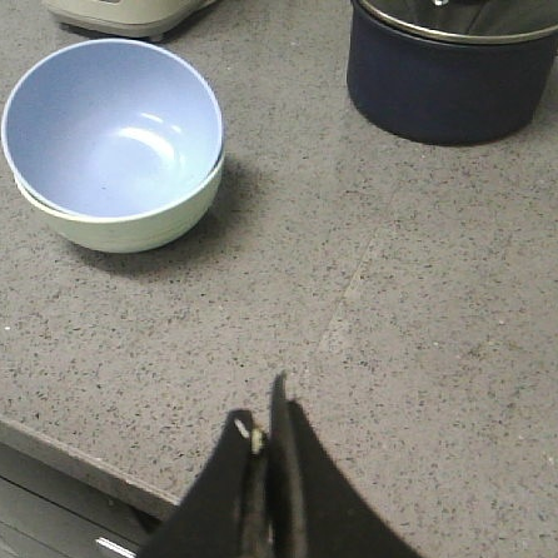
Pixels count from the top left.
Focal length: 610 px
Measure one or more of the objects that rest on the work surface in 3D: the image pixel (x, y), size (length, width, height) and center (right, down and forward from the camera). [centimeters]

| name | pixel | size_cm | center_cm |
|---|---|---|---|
| light green bowl | [153, 229] | [11.9, 3.6, 5.4] | [-8.9, -2.9, 38.3] |

